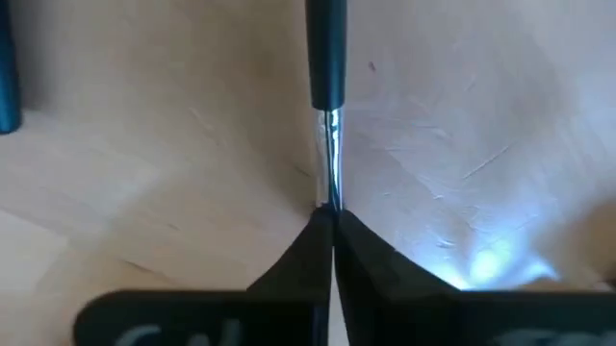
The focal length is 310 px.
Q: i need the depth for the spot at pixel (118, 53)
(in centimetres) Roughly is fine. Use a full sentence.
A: In this image, the depth of the spot at pixel (118, 53) is roughly 7 cm.
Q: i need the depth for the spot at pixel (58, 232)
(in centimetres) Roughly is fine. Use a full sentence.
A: In this image, the depth of the spot at pixel (58, 232) is roughly 10 cm.
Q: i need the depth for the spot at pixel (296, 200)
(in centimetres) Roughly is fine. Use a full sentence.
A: In this image, the depth of the spot at pixel (296, 200) is roughly 10 cm.
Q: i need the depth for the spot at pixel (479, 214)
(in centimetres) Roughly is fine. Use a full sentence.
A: In this image, the depth of the spot at pixel (479, 214) is roughly 11 cm.
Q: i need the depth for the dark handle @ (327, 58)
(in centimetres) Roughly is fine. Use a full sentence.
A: In this image, the depth of the dark handle @ (327, 58) is roughly 8 cm.
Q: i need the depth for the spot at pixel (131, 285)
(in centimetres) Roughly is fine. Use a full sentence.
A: In this image, the depth of the spot at pixel (131, 285) is roughly 12 cm.
